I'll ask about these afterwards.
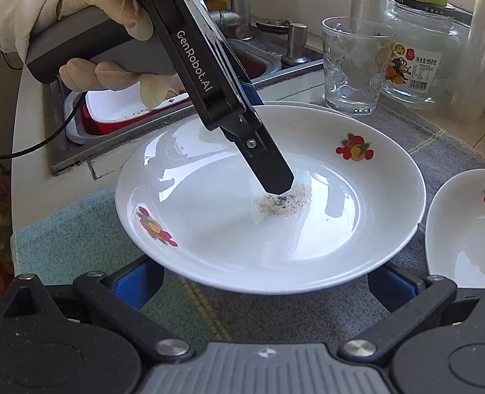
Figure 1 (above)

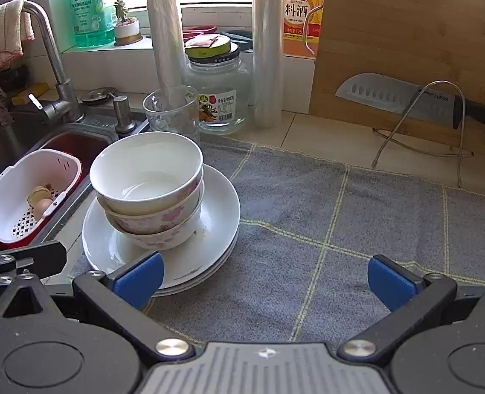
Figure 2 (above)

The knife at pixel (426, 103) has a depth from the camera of 37.4 cm.
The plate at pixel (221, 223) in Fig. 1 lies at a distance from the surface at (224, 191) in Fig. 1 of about 2.4 cm.
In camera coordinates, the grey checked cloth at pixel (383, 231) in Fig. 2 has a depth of 35.9 cm.
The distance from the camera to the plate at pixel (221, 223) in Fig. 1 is 15.8 cm.
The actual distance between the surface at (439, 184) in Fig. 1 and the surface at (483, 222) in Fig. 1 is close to 5.5 cm.
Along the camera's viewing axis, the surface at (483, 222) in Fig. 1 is 20.2 cm out.
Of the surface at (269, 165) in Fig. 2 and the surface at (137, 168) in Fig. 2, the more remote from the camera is the surface at (269, 165) in Fig. 2.
